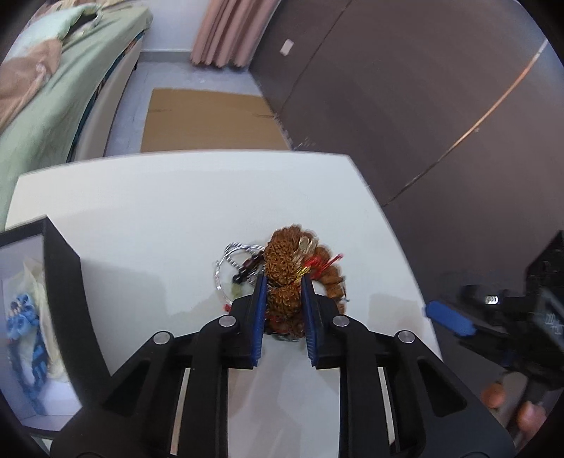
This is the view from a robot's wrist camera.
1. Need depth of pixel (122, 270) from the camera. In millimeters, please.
Approx. 124 millimeters
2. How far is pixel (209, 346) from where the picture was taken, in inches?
Approx. 2.4 inches
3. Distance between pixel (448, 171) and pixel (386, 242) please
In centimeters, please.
Approx. 40.7 centimeters
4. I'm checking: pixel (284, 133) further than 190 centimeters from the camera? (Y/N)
N
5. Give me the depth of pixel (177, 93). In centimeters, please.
Approx. 91.4 centimeters
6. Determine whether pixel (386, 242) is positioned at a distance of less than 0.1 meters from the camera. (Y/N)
N
